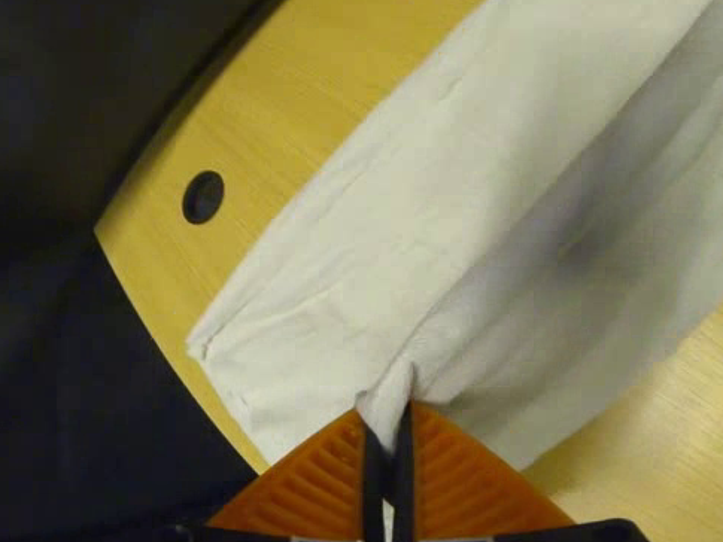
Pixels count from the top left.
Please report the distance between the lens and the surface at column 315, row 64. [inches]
roughly 15.5 in
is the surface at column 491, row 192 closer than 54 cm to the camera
yes
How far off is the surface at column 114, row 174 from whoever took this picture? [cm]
roughly 48.1 cm
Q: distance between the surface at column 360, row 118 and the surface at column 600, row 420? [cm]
roughly 29.8 cm
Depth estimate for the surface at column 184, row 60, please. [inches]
roughly 17.1 in
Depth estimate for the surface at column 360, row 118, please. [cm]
roughly 35.7 cm
